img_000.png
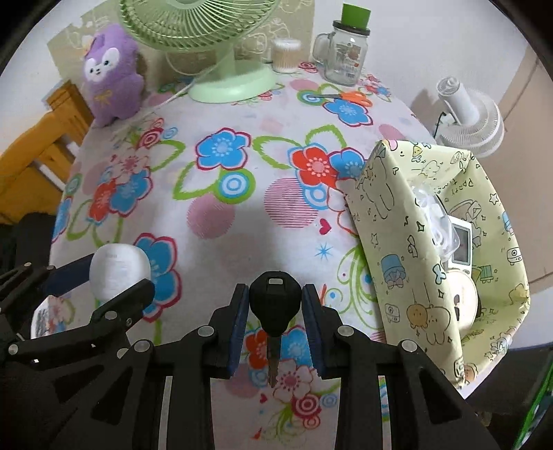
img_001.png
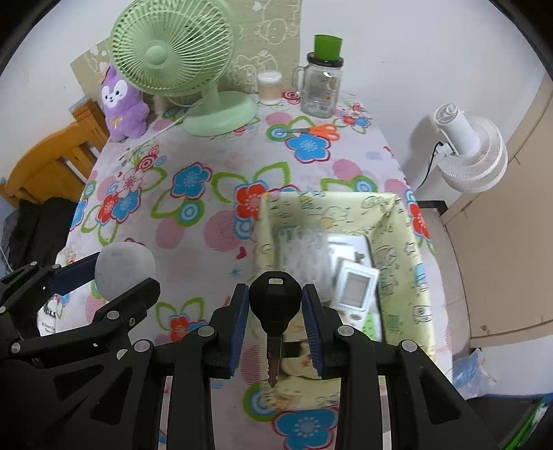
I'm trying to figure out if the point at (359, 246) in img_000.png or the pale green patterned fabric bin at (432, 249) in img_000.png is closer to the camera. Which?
pale green patterned fabric bin at (432, 249) in img_000.png
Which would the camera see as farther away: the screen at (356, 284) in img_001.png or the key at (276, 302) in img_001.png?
screen
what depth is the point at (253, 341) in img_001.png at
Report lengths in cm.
23.6
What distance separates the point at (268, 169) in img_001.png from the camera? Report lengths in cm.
34.4
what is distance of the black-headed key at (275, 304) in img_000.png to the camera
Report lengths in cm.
11.9
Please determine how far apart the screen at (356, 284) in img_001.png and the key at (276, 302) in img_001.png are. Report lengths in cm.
12.4
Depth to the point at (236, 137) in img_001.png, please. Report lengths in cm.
38.2
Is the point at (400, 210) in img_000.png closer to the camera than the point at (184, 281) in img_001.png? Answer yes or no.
Yes.
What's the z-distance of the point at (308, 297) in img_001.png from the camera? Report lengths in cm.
10.6
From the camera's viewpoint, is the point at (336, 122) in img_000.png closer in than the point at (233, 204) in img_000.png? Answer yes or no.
No.
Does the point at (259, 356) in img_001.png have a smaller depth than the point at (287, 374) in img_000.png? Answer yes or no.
No.
